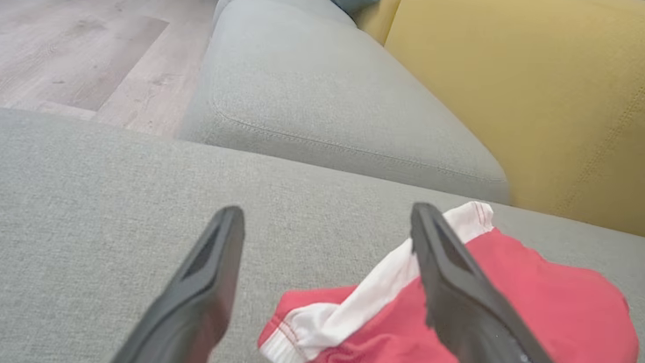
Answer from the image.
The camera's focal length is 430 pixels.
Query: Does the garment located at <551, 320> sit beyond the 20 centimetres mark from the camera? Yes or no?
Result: yes
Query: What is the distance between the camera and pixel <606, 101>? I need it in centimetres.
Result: ~66.0 centimetres
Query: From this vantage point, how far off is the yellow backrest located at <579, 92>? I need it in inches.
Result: ~27.8 inches
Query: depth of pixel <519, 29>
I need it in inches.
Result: ~35.2 inches
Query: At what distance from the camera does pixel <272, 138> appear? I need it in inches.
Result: ~24.1 inches
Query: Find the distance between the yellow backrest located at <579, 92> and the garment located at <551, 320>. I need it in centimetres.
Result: ~55.8 centimetres
